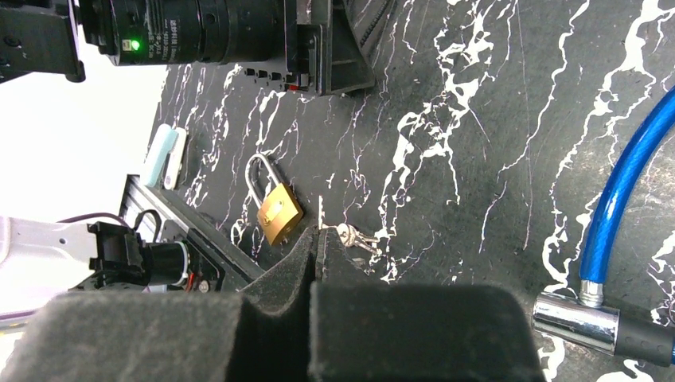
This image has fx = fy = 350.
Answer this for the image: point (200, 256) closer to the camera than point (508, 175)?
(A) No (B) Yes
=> (A) No
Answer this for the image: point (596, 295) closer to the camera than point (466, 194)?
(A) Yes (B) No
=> (A) Yes
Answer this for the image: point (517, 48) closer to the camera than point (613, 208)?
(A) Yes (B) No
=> (B) No
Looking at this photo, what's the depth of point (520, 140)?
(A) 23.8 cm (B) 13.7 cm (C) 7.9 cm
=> (A) 23.8 cm
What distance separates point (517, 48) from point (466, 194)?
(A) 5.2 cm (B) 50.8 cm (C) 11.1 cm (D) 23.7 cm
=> (C) 11.1 cm
